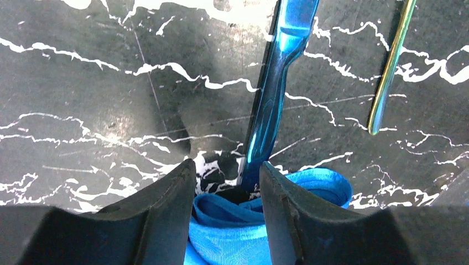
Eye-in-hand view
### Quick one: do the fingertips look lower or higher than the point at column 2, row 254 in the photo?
Higher

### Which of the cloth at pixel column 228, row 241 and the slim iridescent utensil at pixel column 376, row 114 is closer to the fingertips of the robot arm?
The cloth

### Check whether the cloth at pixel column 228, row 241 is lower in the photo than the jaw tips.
Yes

